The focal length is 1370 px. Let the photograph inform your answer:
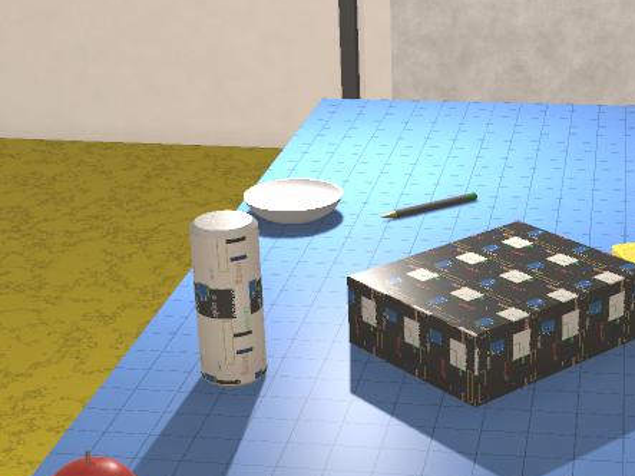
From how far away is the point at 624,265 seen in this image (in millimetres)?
1138

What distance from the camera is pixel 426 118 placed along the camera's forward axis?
1.80 m

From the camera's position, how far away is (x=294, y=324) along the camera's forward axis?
47.46 inches

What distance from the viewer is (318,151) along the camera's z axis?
1680 mm

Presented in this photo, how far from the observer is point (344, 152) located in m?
1.67

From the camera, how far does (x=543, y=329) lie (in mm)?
1069
